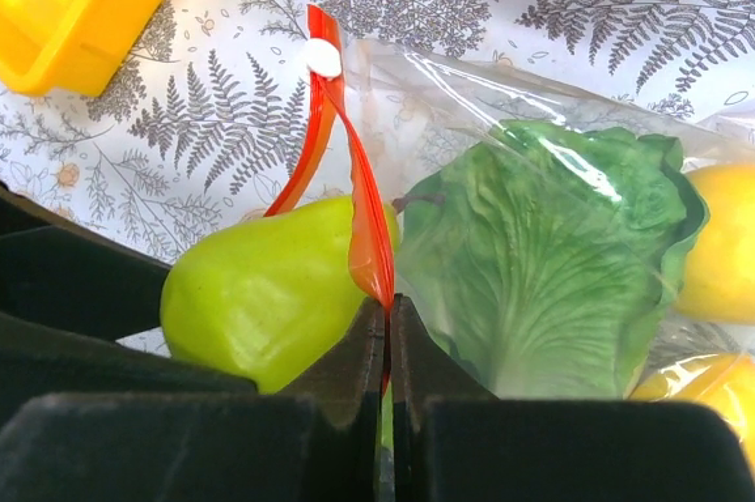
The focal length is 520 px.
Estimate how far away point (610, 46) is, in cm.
29.7
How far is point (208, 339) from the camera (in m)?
0.16
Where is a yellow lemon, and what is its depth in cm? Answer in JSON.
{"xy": [750, 260], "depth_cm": 21.1}
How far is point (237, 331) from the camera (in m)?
0.15
